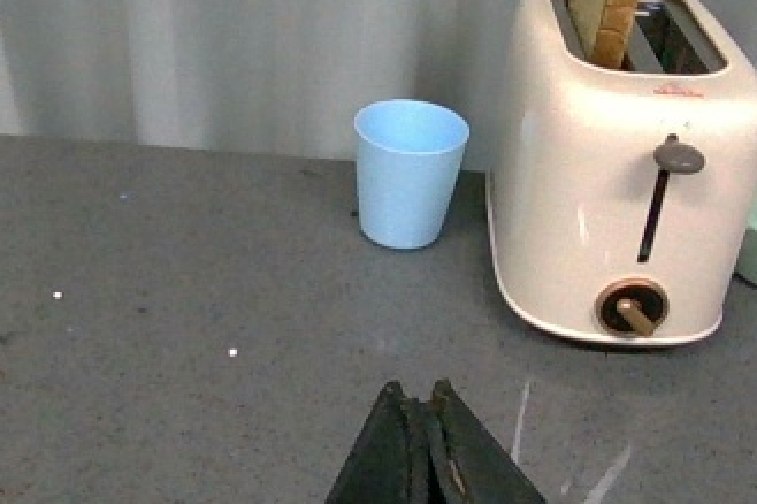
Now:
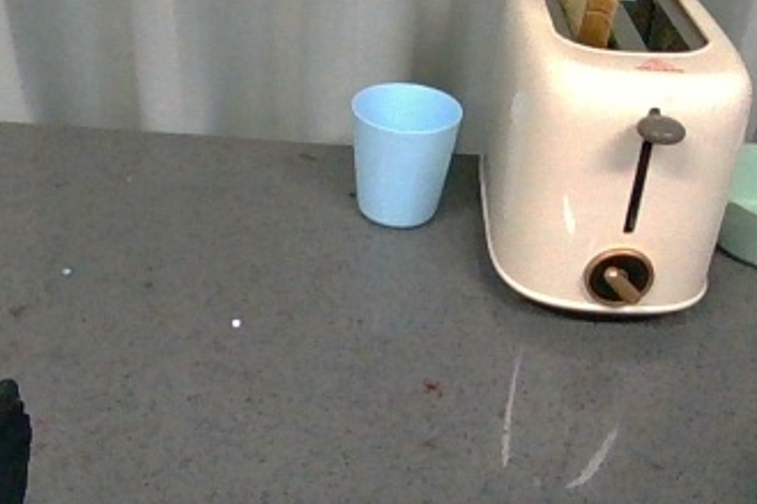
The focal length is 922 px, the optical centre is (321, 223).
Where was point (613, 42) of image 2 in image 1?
[627, 62]
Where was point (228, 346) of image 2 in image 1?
[225, 377]
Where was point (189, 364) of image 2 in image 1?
[183, 397]
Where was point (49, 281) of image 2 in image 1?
[39, 306]
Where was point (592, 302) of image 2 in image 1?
[604, 333]
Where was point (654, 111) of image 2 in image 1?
[672, 138]
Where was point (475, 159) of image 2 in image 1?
[481, 178]
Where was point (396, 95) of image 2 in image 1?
[401, 113]
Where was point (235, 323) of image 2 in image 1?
[232, 352]
